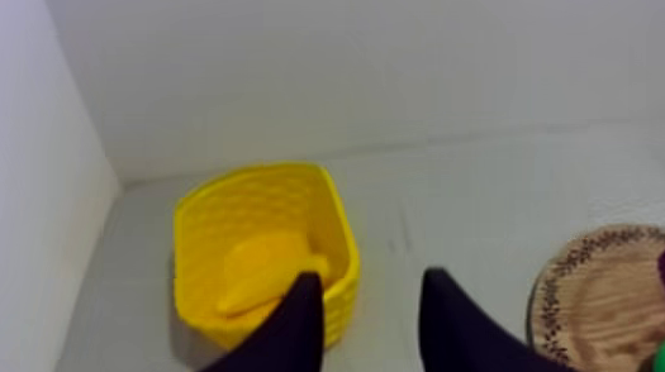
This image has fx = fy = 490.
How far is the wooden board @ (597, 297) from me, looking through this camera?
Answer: Looking through the camera, the wooden board @ (597, 297) is about 514 mm away.
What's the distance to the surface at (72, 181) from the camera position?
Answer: The camera's distance to the surface at (72, 181) comes out to 651 mm.
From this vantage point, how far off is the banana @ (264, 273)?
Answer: The range from the camera to the banana @ (264, 273) is 602 mm.
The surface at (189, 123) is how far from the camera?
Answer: The depth of the surface at (189, 123) is 735 mm.
